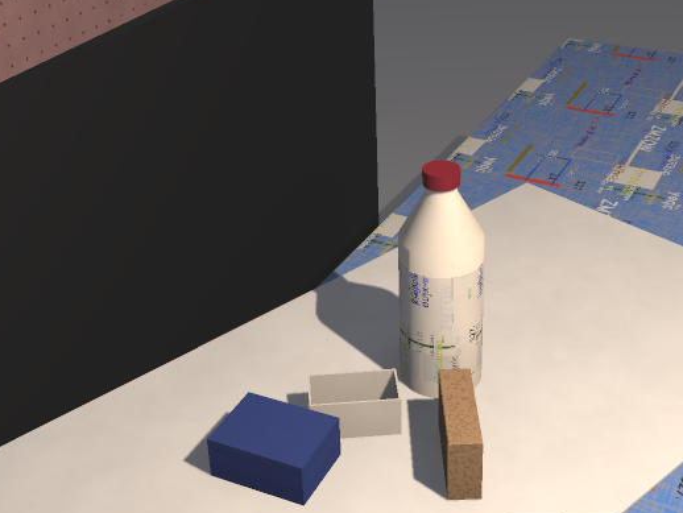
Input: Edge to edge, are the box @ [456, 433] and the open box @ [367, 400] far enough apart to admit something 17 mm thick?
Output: yep
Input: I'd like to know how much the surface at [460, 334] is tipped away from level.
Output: 90°
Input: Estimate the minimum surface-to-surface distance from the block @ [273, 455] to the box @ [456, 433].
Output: 78 mm
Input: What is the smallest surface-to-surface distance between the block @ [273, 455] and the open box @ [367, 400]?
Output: 5 mm
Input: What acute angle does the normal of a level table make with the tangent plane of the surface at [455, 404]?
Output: 90°
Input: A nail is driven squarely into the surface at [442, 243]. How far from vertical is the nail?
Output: 61°
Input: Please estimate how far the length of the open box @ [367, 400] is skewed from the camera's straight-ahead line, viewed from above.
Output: 88°
